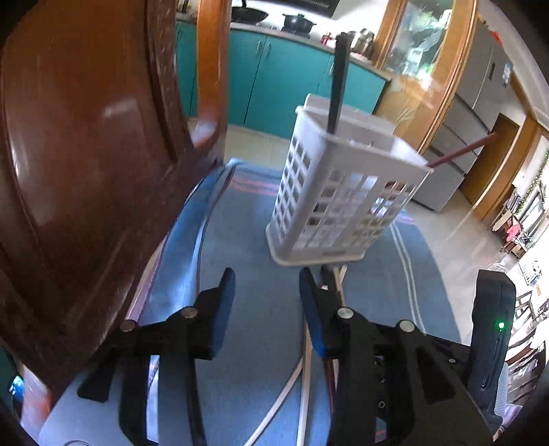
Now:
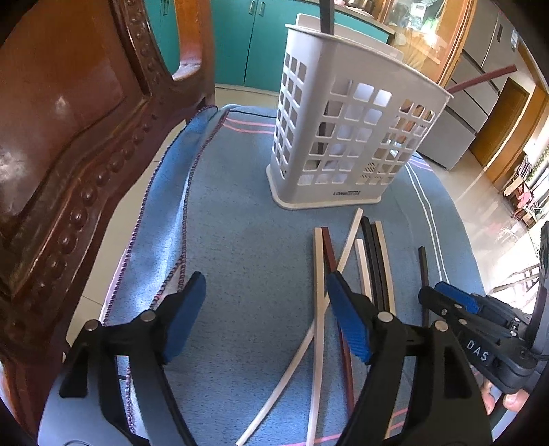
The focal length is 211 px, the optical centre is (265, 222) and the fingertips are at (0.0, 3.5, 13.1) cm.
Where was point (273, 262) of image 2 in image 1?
[270, 309]
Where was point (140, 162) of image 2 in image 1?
[166, 224]
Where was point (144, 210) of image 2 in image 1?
[161, 258]
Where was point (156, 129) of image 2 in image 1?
[179, 193]
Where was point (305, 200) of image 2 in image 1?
[298, 258]
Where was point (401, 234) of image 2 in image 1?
[380, 286]
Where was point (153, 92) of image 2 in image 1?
[179, 160]
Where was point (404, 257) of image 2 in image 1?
[381, 306]
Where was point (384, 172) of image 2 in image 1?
[367, 235]
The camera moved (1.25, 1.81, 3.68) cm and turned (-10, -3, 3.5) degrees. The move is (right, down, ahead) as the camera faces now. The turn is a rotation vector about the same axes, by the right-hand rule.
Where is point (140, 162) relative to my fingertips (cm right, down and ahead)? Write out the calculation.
Match in image 1: (166, 224)
Lens distortion: too large to triangulate
Estimated depth ~ 11.7 cm
Right of the camera ~ -8.2 cm
Down from the camera ~ -3.9 cm
From the fingertips = (right, down, depth) - fingertips = (-8.2, -3.9, 11.7) - (0.0, 3.5, 13.1) = (-8.2, -7.4, -1.4) cm
Between the fingers? no
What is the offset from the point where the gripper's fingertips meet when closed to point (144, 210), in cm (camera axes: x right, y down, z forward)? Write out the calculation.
Match in image 1: (161, 258)
Lens distortion: too large to triangulate
Estimated depth ~ 15.4 cm
Right of the camera ~ -10.0 cm
Down from the camera ~ -1.0 cm
From the fingertips = (right, down, depth) - fingertips = (-10.0, -1.0, 15.4) - (0.0, 3.5, 13.1) = (-10.0, -4.5, 2.3) cm
Between the fingers? no
